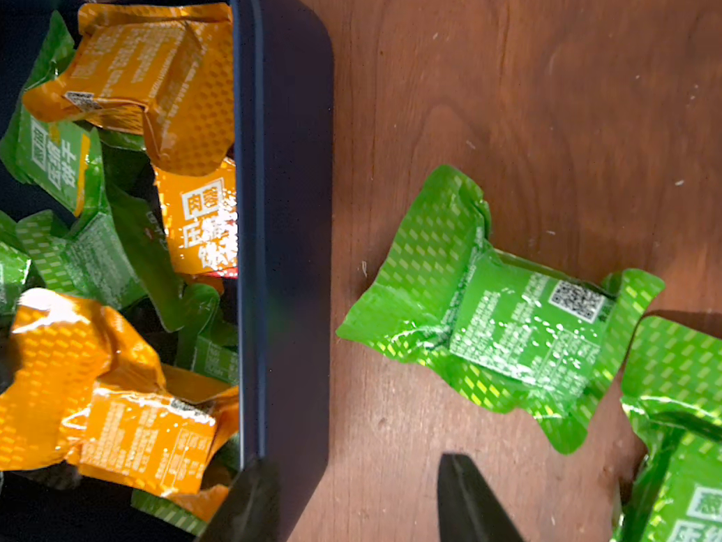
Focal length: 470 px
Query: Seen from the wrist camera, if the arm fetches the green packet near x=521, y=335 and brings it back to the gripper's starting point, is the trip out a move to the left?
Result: No
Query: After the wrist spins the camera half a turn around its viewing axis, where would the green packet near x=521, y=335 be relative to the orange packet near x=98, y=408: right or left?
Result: Left
